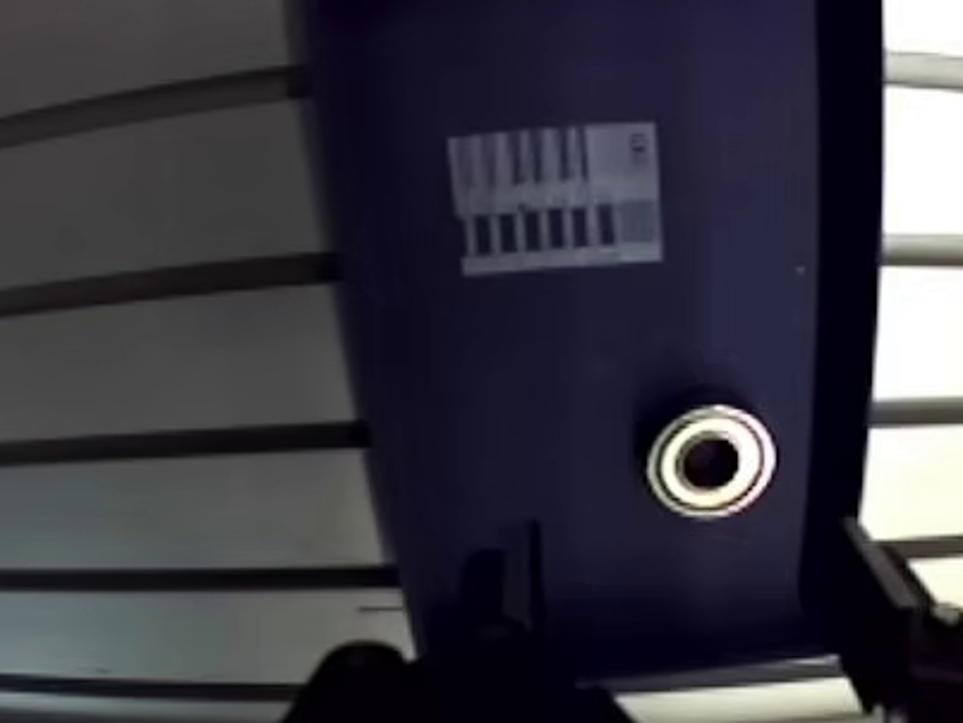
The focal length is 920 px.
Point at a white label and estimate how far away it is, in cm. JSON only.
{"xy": [554, 199], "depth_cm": 21.9}
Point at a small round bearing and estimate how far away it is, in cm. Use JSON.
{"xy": [710, 458], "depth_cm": 25.2}
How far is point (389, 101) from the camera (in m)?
0.21
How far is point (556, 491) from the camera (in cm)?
26.0
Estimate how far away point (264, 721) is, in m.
0.32
